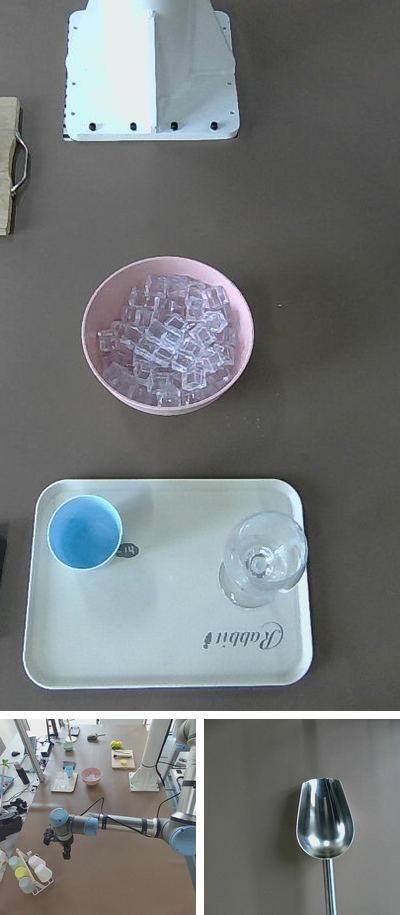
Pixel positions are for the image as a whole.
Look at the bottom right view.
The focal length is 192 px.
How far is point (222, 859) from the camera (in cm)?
35.9
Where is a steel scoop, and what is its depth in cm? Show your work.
Position in the image: (324, 820)
Opposite edges: (300, 846), (349, 846)
Span in pixels = 349 - 300 = 49 px
Real span ≈ 8.1 cm
Distance = focal length * real span / span in pixels = 192 * 8.1 / 49 = 31.7 cm
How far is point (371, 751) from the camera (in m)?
0.363
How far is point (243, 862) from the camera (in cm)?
36.0
